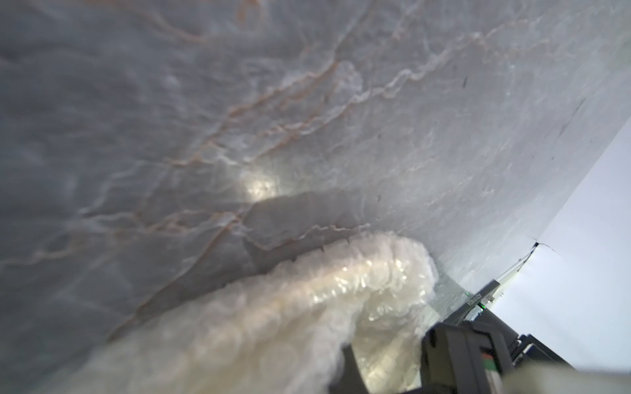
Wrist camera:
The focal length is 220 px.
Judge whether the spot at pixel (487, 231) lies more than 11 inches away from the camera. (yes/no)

No.

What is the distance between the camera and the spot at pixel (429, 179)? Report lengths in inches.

~4.2 inches.

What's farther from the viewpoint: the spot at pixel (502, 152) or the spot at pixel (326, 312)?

The spot at pixel (502, 152).

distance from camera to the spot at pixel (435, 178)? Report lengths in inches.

~4.3 inches.

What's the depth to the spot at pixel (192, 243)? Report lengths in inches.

~2.3 inches.

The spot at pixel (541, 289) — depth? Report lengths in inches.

~21.3 inches.

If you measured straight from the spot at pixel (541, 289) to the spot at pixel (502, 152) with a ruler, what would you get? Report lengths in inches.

~25.3 inches.

